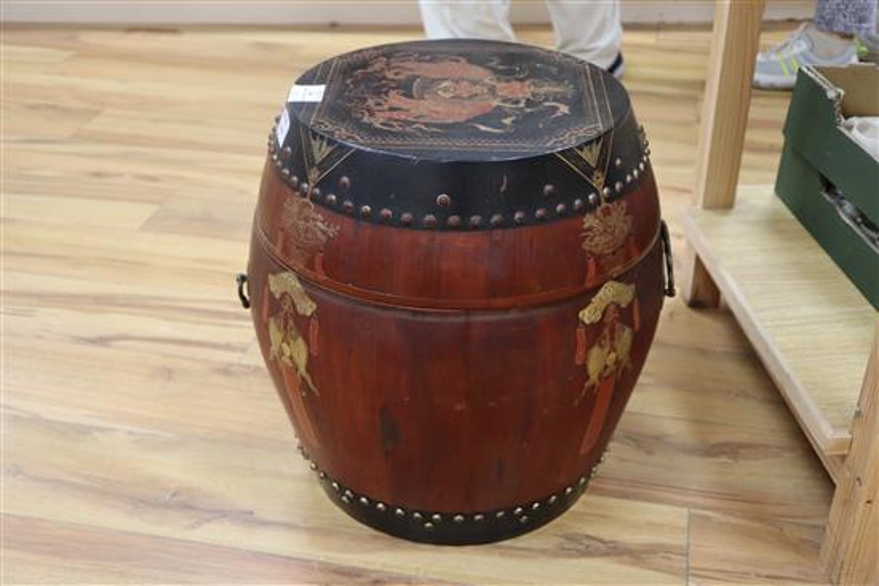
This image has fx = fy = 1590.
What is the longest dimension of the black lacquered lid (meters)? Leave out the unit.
0.35
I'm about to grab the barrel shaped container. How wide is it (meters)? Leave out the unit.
0.40
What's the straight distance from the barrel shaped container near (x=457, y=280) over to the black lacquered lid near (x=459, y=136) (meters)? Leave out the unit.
0.14
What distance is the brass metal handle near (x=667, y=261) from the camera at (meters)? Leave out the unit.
1.64
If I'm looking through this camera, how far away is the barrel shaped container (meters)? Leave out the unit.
1.46
